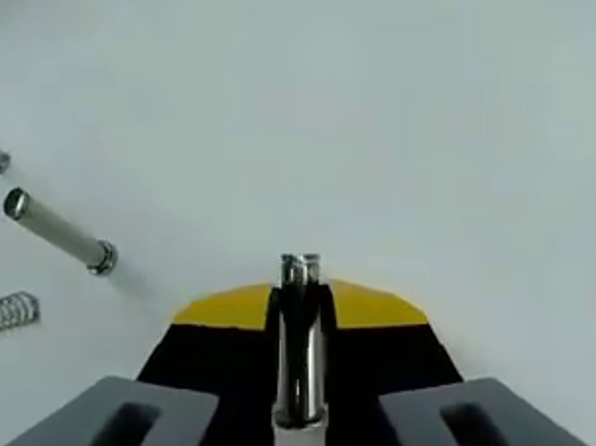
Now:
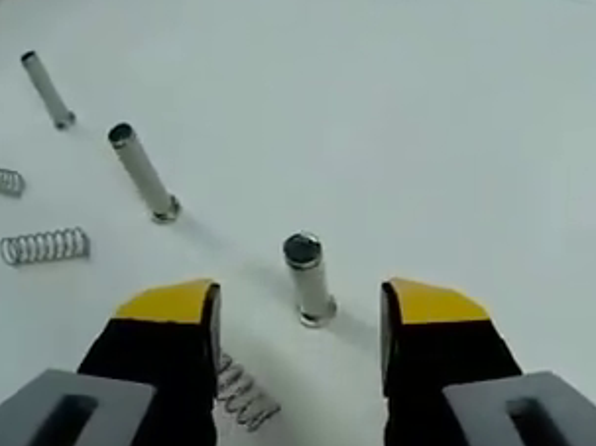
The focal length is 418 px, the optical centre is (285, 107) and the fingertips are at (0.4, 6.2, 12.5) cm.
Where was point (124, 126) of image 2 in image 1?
[19, 193]
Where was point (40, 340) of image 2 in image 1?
[10, 405]
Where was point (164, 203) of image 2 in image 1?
[96, 254]
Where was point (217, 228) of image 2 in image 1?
[153, 272]
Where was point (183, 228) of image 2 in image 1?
[121, 278]
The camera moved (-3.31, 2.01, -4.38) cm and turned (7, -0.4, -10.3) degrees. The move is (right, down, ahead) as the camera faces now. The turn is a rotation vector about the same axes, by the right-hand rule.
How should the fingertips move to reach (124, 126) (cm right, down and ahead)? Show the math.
In image 1: (19, 193)
Lens distortion: too large to triangulate
Depth: about 16.6 cm
Right of the camera: about -6.7 cm
Down from the camera: about 0.8 cm
From the fingertips = (right, down, depth) - fingertips = (-6.7, 0.8, 16.6) - (0.4, 6.2, 12.5) = (-7.1, -5.4, 4.1) cm
Is that point where the fingertips would close? no
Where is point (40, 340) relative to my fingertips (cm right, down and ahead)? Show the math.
In image 1: (10, 405)
Lens distortion: too large to triangulate
Depth: about 14.9 cm
Right of the camera: about -11.6 cm
Down from the camera: about 11.0 cm
From the fingertips = (right, down, depth) - fingertips = (-11.6, 11.0, 14.9) - (0.4, 6.2, 12.5) = (-12.0, 4.8, 2.4) cm
Is that point where the fingertips would close? no
